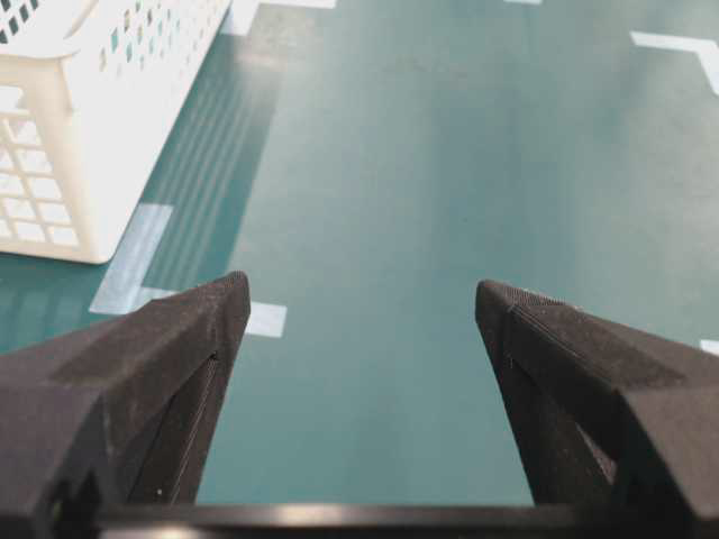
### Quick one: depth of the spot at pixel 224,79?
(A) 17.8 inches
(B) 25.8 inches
A

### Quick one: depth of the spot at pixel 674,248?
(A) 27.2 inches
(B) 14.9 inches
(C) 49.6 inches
B

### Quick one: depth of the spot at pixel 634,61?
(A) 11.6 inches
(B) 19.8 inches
B

